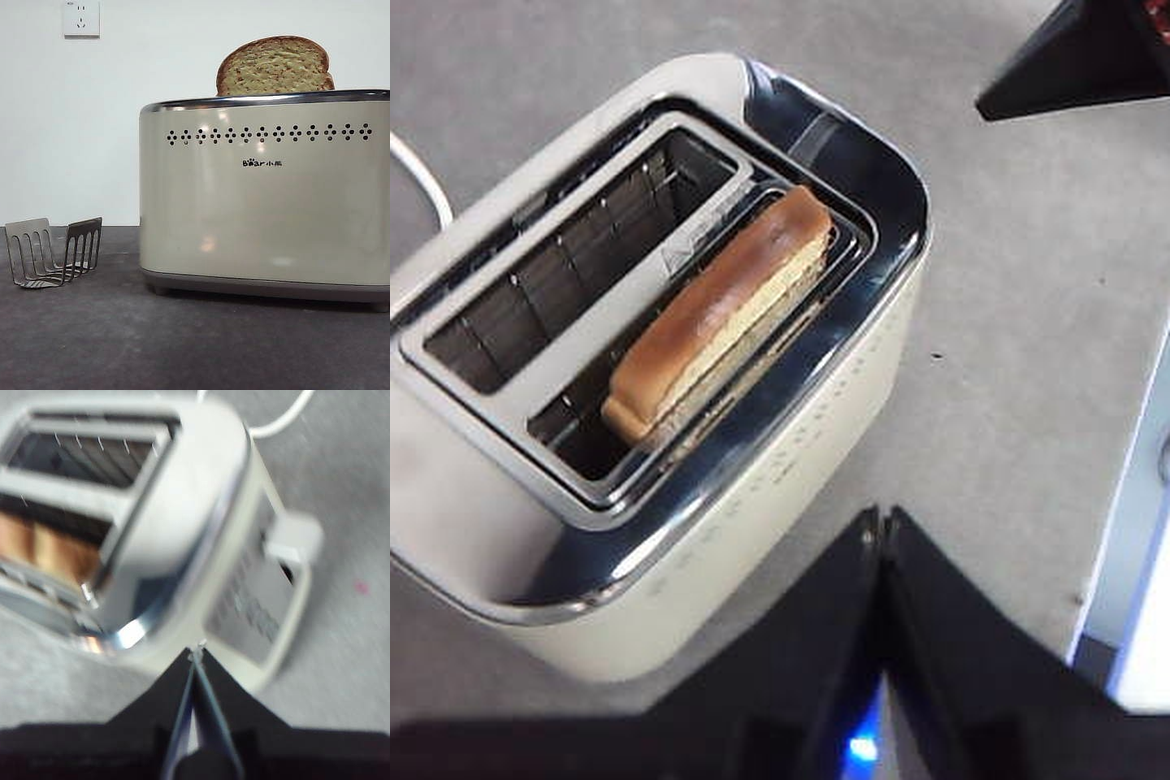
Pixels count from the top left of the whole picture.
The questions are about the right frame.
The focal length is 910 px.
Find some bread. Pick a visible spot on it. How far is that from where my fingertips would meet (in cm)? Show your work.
Where the fingertips would meet: pixel (889, 572), depth ≈ 12.3 cm
Bread: pixel (722, 332), depth ≈ 33.0 cm
Ahead = object depth - fingertip depth = 33.0 - 12.3 = 20.7 cm
Right of the fingertips ≈ -5.8 cm
Down from the fingertips ≈ -3.7 cm
Distance = sqrt(ahead^2 + right^2 + down^2) = sqrt(20.7^2 + (-5.8)^2 + (-3.7)^2) = 21.8 cm
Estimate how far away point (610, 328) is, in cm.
35.4
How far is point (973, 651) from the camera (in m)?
0.088
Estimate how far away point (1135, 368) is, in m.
0.568
